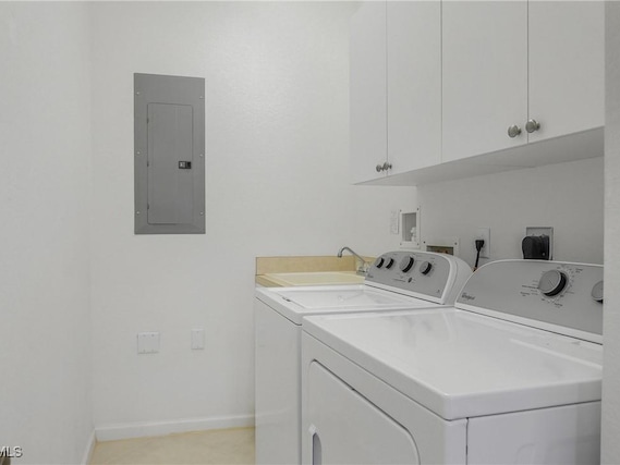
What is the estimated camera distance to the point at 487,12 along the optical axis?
1.24 meters

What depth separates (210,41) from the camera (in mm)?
2644

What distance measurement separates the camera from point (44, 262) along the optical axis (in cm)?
139

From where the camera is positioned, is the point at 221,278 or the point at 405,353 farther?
the point at 221,278

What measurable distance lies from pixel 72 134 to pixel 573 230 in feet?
6.32

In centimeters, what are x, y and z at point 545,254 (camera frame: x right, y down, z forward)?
(73, 7, 143)

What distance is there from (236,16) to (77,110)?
1154mm

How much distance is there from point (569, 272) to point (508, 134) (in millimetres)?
373

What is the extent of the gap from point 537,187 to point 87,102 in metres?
2.15

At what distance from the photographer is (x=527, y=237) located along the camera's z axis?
1457mm

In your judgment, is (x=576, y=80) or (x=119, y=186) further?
(x=119, y=186)

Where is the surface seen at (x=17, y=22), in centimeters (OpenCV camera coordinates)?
(-76, -55, 115)

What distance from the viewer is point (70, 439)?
1.79 m

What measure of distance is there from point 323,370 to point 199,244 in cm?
170

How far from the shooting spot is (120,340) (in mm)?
2498

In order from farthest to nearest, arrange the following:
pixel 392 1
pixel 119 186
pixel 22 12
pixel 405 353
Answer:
pixel 119 186 > pixel 392 1 > pixel 22 12 > pixel 405 353

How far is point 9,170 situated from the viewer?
3.49ft

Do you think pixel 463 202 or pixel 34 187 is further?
pixel 463 202

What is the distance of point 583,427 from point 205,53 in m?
2.57

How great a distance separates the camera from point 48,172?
1471 millimetres

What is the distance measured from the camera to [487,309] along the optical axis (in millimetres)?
1275

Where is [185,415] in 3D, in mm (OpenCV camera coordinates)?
(-721, 1062, 2593)

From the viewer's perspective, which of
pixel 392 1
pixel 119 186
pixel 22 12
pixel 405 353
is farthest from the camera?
pixel 119 186
